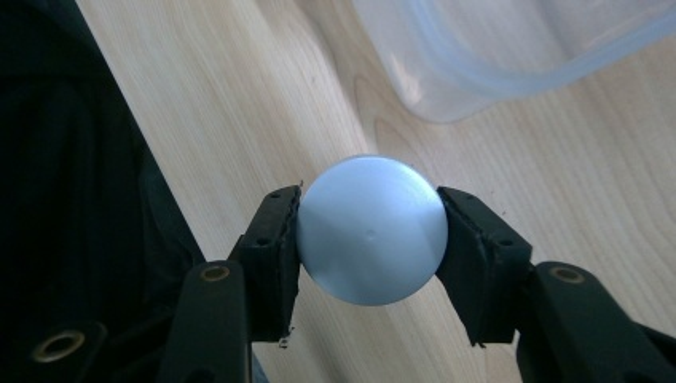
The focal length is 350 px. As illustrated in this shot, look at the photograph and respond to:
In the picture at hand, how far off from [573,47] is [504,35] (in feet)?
0.130

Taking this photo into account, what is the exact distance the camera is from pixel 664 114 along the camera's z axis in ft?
0.645

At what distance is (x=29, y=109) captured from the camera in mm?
254

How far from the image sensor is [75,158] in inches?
10.68

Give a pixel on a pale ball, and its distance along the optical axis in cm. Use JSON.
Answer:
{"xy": [372, 230], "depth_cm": 8.6}

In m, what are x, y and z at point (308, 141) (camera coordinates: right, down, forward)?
(-0.017, -0.031, 0.208)

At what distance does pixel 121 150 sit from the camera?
0.950 ft

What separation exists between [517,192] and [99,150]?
1.020 ft

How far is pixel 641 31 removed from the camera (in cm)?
19.5

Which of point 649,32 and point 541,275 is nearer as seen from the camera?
point 541,275

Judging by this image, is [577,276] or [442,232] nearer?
[577,276]

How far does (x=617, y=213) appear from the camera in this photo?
200 millimetres

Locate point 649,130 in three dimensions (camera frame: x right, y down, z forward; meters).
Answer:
(0.180, -0.036, 0.197)

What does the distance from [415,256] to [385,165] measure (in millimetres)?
24

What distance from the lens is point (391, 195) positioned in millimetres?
87

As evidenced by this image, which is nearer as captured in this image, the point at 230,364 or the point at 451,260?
the point at 230,364

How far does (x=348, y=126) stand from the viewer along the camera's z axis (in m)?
0.206

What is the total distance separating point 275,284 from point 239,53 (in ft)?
0.575
